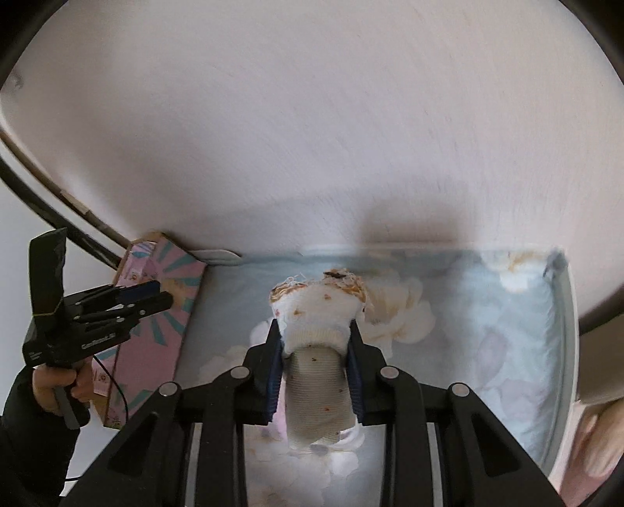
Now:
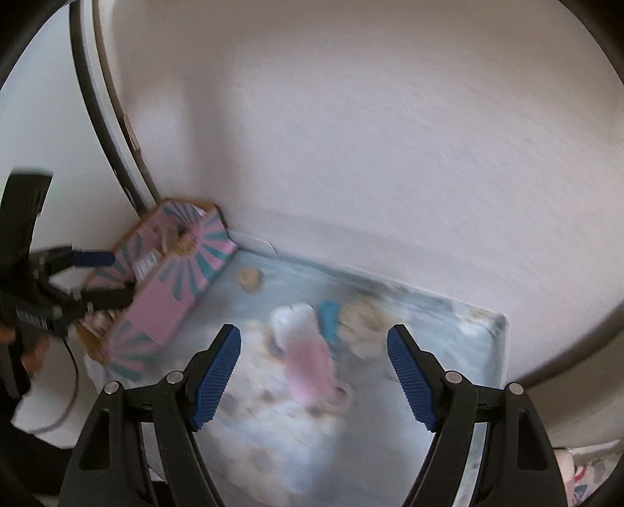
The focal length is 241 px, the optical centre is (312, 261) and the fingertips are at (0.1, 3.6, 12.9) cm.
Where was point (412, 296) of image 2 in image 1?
[417, 260]
